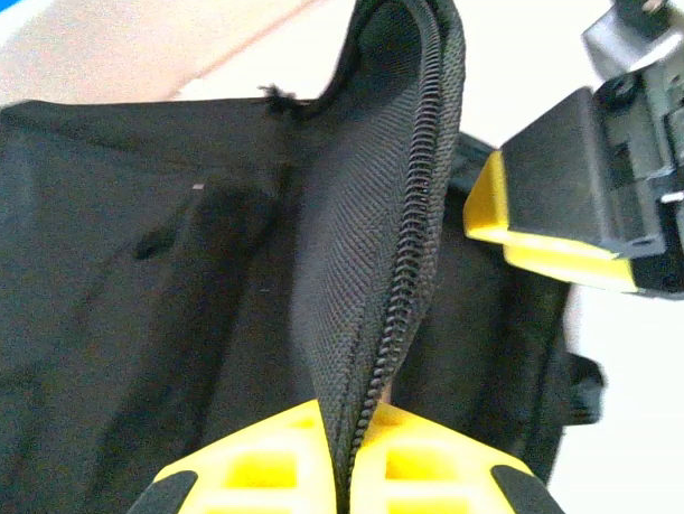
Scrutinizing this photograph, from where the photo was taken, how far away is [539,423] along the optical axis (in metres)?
0.232

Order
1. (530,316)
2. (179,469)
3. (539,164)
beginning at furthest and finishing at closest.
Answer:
(530,316) > (539,164) > (179,469)

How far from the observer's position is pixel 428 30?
0.279 ft

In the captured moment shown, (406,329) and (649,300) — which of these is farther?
(649,300)

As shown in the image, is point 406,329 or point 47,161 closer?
point 406,329

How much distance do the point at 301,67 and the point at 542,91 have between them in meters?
0.232

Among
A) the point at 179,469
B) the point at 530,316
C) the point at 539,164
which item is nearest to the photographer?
the point at 179,469

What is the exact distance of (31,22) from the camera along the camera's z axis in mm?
361

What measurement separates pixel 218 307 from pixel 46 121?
7.13 inches

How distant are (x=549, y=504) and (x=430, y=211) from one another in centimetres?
4.5

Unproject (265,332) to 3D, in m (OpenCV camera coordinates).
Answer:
(-0.049, 0.048, 0.281)

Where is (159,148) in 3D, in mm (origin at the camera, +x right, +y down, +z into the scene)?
(-128, -76, 305)

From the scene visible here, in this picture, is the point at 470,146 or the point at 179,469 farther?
the point at 470,146

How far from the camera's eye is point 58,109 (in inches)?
12.07

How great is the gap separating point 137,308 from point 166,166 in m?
0.100

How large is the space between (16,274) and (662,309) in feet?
1.381

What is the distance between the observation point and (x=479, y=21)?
43.3 cm

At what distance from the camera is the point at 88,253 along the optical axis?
0.899ft

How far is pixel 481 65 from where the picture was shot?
411 mm

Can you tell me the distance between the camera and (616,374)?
290mm

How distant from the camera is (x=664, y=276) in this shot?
7.23 inches

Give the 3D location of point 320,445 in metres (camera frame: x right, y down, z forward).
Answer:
(-0.003, 0.031, 0.071)
